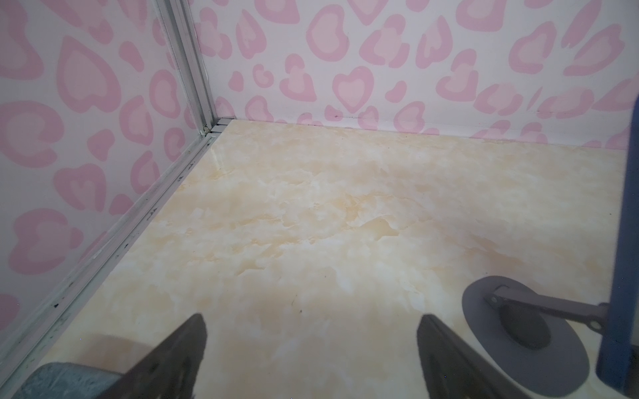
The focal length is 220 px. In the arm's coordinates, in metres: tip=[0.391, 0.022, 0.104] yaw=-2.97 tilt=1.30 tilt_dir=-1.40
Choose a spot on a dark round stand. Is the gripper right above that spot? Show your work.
Dark round stand: at (531, 342)
Spot straight below the gripper: (306, 383)
Gap right in the image ≈ 0.175 m
Gap up in the image ≈ 0.022 m
Image right, in the arm's axes = (cos(yaw), sin(yaw)) = (cos(-2.97), sin(-2.97)) = (-0.985, -0.171)
Image up, in the arm's axes = (-sin(yaw), cos(yaw)) = (0.171, -0.985)
Move = gap right * image right + gap up * image up = 0.175 * (-0.985, -0.171) + 0.022 * (0.171, -0.985) = (-0.169, -0.052) m
Goal = tip + move = (0.391, 0.022) + (-0.169, -0.052) = (0.222, -0.030) m
Distance to move = sqrt((-0.169)^2 + (-0.052)^2) = 0.177 m
Lined up (within 0.02 m)? 0.177 >= 0.02, so no
